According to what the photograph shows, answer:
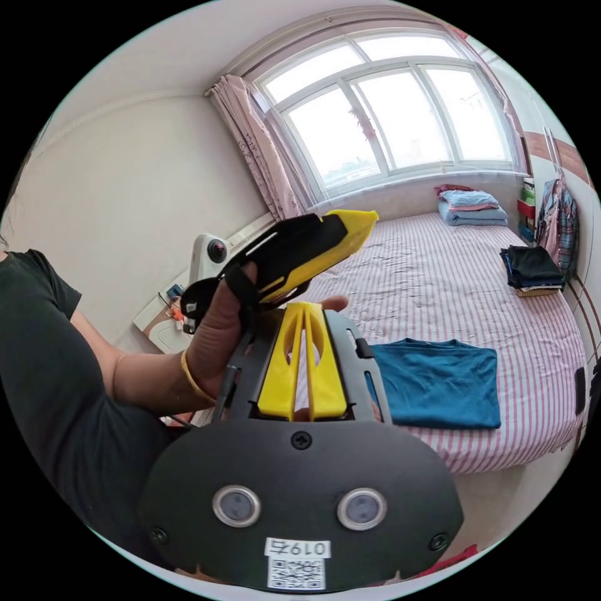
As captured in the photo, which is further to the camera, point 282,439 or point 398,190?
point 398,190

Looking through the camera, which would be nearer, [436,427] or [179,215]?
[436,427]

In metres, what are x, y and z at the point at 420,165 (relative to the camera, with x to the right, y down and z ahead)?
(1.451, -1.724, 1.457)

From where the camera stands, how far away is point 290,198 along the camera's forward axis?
2.04m

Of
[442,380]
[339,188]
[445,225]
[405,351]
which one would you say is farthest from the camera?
[339,188]

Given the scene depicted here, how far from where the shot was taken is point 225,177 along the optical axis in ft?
5.53

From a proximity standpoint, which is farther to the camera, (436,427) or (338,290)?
(338,290)

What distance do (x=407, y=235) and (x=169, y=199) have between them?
2.31 metres

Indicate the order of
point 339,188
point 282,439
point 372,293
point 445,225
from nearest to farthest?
point 282,439
point 372,293
point 445,225
point 339,188

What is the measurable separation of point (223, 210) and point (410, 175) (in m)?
2.24

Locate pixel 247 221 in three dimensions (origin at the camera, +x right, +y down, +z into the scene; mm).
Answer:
(-702, -1067, 2021)

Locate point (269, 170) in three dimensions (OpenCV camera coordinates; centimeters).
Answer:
(-42.4, -170.8, 182.5)

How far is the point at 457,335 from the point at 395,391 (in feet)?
1.31

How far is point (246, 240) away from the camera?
1.94m

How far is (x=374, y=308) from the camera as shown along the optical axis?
1.00 meters

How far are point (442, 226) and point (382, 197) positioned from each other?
2.711ft

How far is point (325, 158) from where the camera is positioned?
6.362 ft

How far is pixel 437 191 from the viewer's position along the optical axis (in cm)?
136.7

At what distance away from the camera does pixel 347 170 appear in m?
1.94

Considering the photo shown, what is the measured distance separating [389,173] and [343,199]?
72.0 centimetres

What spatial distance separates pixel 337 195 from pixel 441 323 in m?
2.15

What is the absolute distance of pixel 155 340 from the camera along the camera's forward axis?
1147 millimetres

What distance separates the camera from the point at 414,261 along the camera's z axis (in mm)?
1113
